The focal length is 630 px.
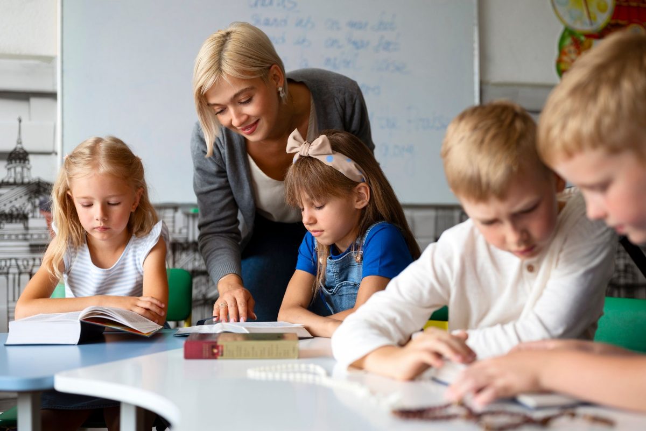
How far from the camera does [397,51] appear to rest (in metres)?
3.14

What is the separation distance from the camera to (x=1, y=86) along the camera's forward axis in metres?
2.75

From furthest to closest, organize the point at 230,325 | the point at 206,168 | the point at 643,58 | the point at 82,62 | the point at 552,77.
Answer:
the point at 552,77
the point at 82,62
the point at 206,168
the point at 230,325
the point at 643,58

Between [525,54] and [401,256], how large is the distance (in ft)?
7.31

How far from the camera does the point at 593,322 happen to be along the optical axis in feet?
3.40

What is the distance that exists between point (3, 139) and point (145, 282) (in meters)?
1.53

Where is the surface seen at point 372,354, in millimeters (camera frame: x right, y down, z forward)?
(71, 201, 911)

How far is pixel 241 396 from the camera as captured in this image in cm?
78

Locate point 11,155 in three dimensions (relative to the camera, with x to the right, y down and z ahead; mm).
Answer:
(-1360, -263, 2762)

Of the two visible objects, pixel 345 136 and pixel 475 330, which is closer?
pixel 475 330

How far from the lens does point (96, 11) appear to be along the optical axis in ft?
9.15

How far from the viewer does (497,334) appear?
3.07 ft

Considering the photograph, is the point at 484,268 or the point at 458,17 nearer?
the point at 484,268

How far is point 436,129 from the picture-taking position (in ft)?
10.5

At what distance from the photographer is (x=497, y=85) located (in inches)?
130

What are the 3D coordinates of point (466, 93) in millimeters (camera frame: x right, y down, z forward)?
(732, -623, 3232)

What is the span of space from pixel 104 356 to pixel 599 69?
922 millimetres

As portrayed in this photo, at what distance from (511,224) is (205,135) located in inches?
45.6

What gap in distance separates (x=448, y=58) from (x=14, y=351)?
2572 mm

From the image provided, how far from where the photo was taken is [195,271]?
2.95 m

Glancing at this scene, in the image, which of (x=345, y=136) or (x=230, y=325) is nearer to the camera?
(x=230, y=325)

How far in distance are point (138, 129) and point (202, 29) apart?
0.55 metres

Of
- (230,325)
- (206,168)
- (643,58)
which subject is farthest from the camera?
(206,168)
